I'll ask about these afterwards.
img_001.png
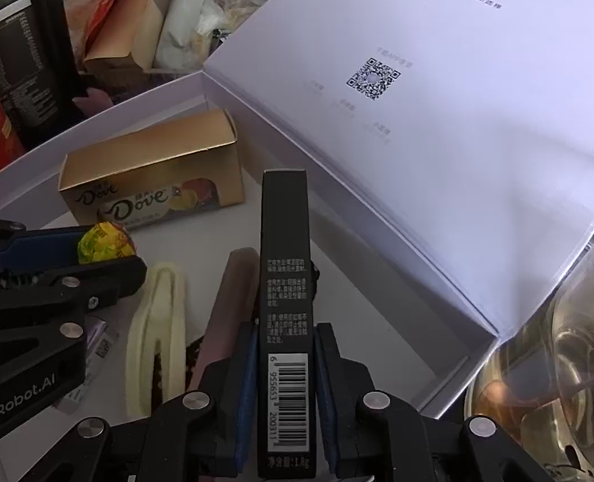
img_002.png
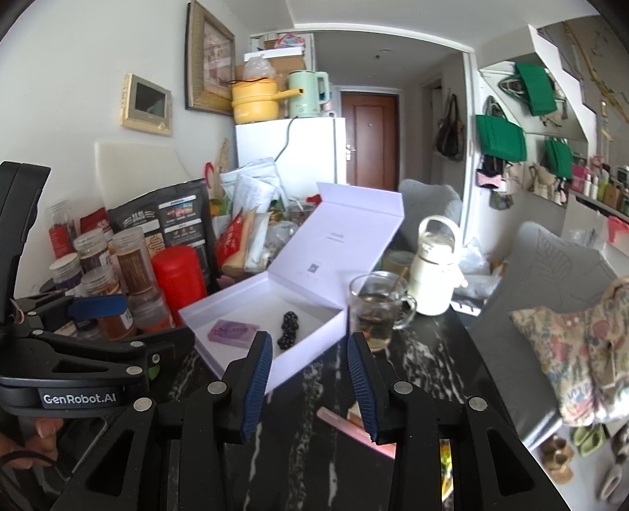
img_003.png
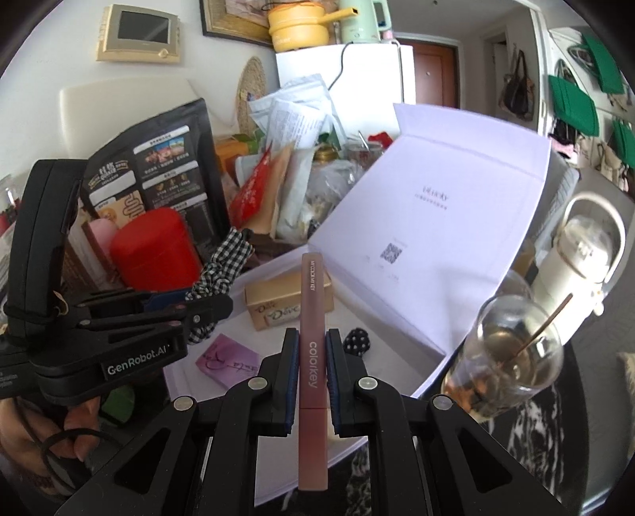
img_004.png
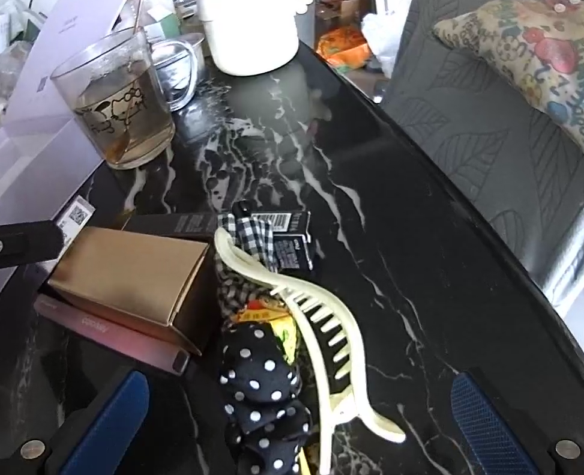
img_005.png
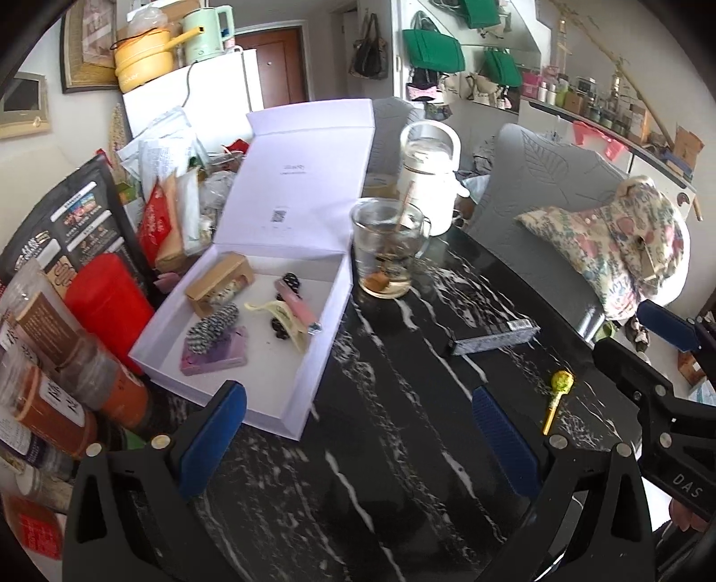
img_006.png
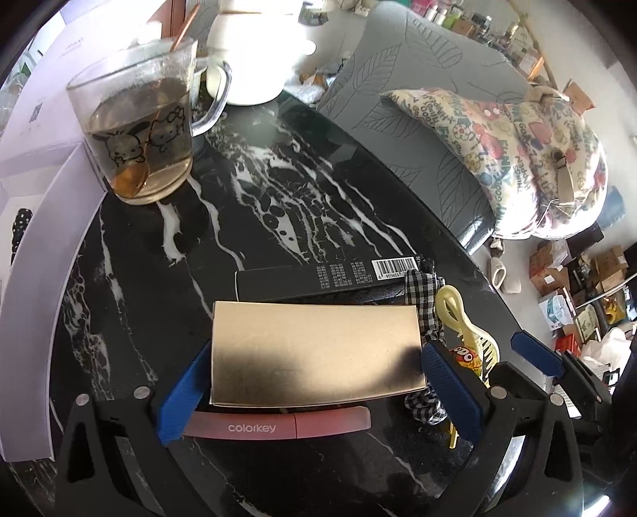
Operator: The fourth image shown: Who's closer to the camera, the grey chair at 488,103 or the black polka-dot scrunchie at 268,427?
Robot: black polka-dot scrunchie
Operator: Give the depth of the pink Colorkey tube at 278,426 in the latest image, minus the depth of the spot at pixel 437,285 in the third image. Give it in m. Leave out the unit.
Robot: -0.104
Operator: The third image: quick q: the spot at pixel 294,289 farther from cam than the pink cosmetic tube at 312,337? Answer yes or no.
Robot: Yes.
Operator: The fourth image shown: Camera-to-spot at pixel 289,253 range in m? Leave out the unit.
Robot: 0.188
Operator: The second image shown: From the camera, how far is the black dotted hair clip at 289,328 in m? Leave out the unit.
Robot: 0.436
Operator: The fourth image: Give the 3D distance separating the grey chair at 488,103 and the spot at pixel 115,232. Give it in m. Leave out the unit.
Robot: 0.373
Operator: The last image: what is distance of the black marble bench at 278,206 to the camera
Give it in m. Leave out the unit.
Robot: 0.174
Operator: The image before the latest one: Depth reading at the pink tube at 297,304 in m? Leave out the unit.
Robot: 0.286
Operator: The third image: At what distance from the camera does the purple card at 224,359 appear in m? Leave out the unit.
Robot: 0.242
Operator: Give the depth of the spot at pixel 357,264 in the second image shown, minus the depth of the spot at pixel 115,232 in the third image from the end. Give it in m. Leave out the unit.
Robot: 0.278
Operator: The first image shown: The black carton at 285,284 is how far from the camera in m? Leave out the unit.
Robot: 0.121
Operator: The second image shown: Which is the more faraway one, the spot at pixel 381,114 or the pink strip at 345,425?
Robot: spot at pixel 381,114
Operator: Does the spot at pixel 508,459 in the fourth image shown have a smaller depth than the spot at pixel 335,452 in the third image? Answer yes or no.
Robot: Yes.
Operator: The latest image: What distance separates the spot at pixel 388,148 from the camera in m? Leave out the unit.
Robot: 0.362
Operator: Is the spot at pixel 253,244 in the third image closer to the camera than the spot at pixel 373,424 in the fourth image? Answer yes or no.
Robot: No.
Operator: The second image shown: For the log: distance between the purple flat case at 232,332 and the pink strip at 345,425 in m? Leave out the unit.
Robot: 0.259
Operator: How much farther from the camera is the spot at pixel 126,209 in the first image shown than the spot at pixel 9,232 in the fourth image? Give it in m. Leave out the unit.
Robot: 0.053
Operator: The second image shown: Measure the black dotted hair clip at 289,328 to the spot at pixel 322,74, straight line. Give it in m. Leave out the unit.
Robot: 1.154
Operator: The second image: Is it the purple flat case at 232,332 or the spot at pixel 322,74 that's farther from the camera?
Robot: spot at pixel 322,74
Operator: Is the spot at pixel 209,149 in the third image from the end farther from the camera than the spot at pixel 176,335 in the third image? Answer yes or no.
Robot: Yes.
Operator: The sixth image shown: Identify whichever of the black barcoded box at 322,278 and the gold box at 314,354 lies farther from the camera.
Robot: black barcoded box
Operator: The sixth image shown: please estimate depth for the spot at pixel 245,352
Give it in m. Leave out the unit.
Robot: 0.091
